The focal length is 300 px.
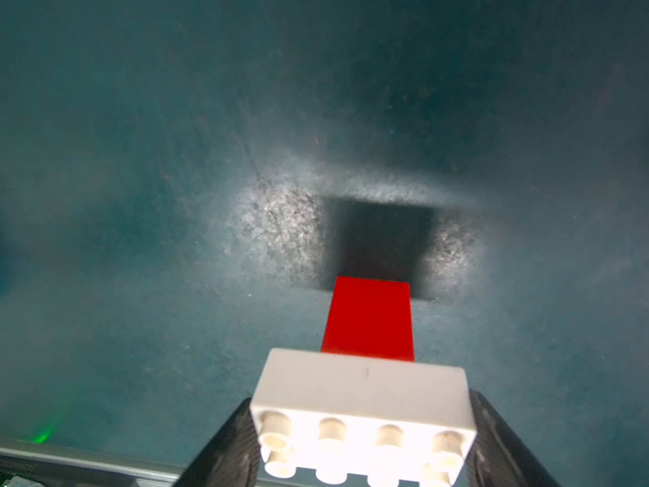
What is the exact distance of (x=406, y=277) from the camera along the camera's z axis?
0.128 m

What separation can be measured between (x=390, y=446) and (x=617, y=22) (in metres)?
0.123

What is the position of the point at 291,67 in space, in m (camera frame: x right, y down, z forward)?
(-0.010, -0.051, 0.095)

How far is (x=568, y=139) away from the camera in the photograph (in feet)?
0.297

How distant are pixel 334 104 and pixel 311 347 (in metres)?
0.113

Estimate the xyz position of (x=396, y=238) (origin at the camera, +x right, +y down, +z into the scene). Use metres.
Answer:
(0.030, -0.002, 0.119)

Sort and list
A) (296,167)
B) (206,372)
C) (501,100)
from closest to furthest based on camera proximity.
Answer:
(501,100), (296,167), (206,372)

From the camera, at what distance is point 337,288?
127 millimetres

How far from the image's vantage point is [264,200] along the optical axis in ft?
0.394

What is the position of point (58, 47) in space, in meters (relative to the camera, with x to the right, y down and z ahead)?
(-0.085, -0.059, 0.105)

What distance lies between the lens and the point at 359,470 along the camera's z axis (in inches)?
3.51

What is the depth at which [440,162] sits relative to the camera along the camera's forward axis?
0.332ft

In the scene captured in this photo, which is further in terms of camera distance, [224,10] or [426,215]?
[426,215]

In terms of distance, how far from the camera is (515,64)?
0.084 meters

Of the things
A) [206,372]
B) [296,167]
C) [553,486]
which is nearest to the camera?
[553,486]

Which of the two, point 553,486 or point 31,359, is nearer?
point 553,486

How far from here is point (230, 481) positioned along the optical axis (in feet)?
0.247

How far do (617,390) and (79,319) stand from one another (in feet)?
0.966

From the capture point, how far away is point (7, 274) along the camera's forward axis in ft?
0.542

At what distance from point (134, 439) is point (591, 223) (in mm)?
323

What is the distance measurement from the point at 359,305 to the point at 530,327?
85 millimetres

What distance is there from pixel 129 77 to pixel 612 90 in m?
0.153

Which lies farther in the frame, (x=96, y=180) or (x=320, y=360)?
(x=96, y=180)
